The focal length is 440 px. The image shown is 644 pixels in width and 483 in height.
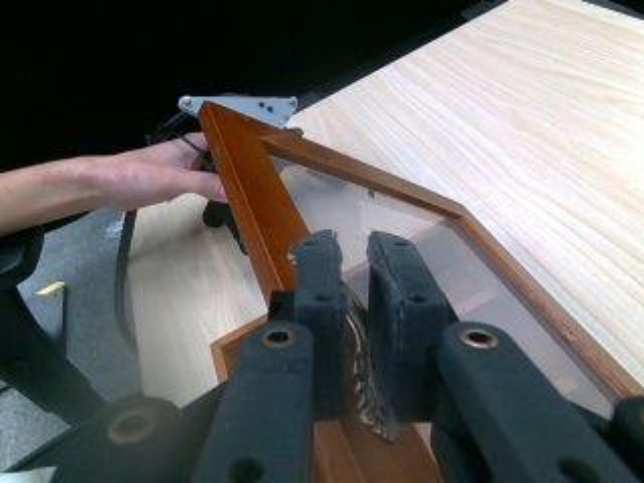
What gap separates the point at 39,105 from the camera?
644mm

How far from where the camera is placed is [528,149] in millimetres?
402

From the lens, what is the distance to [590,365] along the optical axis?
0.824 feet

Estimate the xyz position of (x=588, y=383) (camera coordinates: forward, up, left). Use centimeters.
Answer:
(24.3, -7.8, -14.7)

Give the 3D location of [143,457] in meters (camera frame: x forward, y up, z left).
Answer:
(0.052, -0.026, 0.021)

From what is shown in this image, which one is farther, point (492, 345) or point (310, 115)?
point (310, 115)

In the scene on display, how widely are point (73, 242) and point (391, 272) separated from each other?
1967 mm

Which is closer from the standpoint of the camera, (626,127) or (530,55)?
(626,127)

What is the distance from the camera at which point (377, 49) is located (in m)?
0.755

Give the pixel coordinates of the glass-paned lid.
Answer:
(240, 172)

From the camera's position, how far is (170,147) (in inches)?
14.59

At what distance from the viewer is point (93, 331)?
141.2cm

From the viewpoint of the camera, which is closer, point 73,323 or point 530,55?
point 530,55

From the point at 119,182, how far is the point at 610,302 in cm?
37.8

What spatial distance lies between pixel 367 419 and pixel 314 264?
0.036 meters

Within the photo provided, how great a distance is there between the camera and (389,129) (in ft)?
1.575

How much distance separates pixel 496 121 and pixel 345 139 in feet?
0.517

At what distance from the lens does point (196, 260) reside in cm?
44.3
